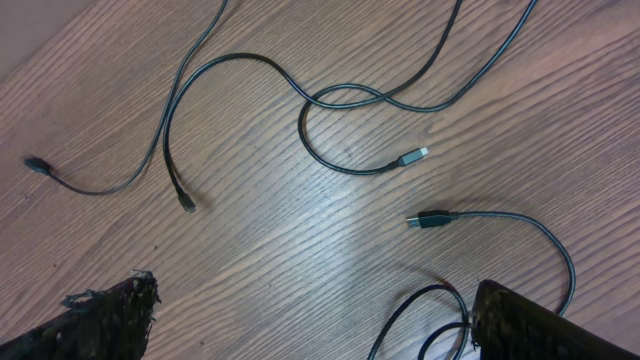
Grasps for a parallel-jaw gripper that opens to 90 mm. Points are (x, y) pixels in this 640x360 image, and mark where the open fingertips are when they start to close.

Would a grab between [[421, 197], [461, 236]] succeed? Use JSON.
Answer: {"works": false, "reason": "slips"}

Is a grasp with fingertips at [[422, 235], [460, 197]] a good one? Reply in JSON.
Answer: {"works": false, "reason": "slips"}

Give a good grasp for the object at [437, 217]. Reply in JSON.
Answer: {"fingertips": [[437, 198], [441, 235]]}

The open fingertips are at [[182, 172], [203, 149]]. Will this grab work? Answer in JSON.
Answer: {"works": false, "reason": "misses"}

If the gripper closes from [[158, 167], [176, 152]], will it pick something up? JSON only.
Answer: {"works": false, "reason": "off_balance"}

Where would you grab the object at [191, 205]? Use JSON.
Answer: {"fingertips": [[171, 191], [190, 176]]}

